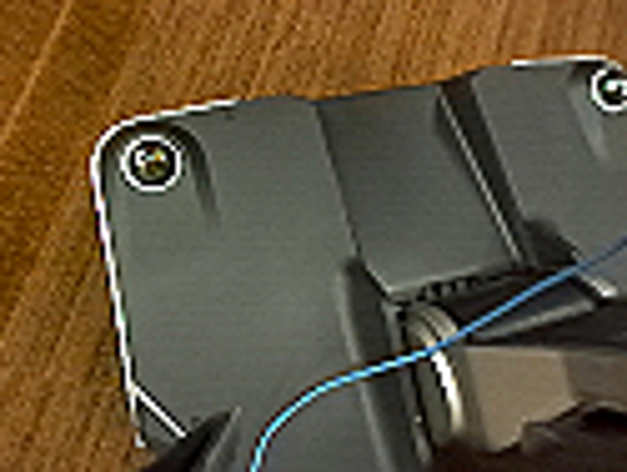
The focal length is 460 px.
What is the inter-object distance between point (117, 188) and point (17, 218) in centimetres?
34.2

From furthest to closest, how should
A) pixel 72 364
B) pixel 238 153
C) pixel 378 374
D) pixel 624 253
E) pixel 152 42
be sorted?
pixel 152 42 > pixel 72 364 > pixel 624 253 > pixel 238 153 > pixel 378 374

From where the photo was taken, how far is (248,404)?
0.380 m

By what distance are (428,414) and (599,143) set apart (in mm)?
401

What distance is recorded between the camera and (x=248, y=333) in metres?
0.397

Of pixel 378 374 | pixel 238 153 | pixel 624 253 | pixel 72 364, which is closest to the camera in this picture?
pixel 378 374

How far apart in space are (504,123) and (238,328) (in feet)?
1.229

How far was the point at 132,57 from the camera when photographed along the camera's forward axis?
706mm

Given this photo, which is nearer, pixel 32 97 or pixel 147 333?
pixel 147 333

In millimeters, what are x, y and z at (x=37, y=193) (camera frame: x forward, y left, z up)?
(653, 401, 62)

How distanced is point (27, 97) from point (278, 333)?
55.6cm

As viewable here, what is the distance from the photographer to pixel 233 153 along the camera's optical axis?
43.8 cm

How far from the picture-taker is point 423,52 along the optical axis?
834 mm

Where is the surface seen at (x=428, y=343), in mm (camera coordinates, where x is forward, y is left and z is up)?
(349, -88, -83)

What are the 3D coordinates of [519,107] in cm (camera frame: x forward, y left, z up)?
(53.2, -23.9, 14.9)

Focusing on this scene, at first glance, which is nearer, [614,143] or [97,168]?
[97,168]

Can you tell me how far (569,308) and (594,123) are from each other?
11.70 inches

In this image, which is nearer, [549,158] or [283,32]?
[549,158]

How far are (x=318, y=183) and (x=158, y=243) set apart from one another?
0.528ft

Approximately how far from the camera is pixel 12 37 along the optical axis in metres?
0.669

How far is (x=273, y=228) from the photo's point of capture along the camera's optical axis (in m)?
0.427

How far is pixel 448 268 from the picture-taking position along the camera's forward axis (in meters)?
0.490

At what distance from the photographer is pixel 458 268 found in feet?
1.615
